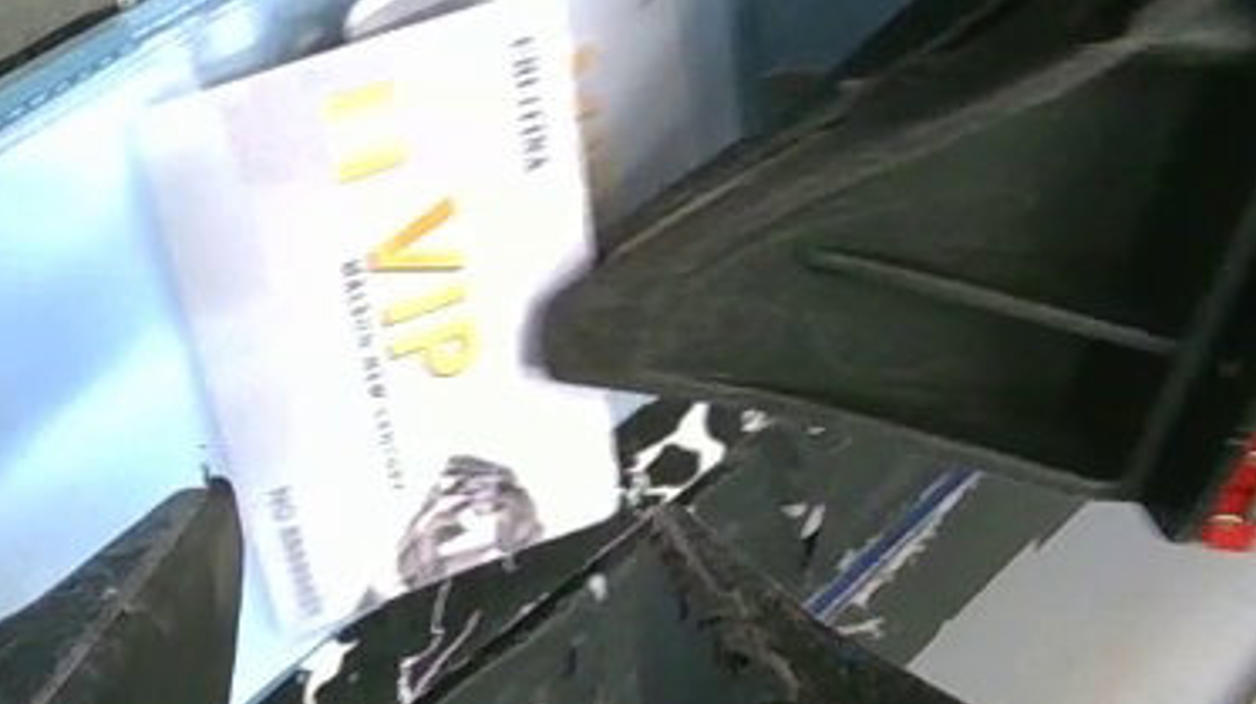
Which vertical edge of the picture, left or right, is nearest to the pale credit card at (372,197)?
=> left
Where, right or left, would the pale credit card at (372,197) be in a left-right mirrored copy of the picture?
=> right
